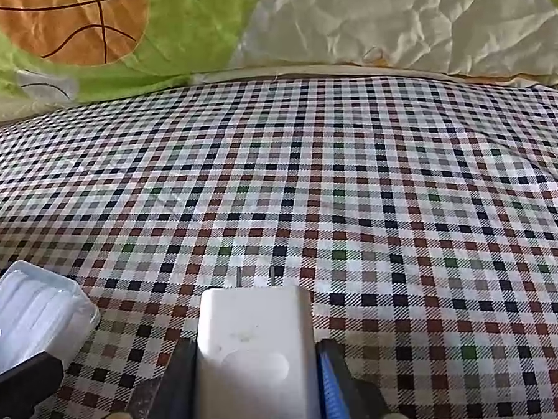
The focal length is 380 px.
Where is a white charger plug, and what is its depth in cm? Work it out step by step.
Pixel: (257, 370)
Edge pixels: (196, 365), (316, 362)
Size in the image = sqrt((316 - 196)^2 + (365 - 362)^2) = 120 px
True size ≈ 3.5 cm
Distance = focal length * true size / size in the image = 380 * 3.5 / 120 = 11.1 cm
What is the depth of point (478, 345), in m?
0.133
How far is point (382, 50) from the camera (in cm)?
28.5
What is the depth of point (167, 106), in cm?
31.5
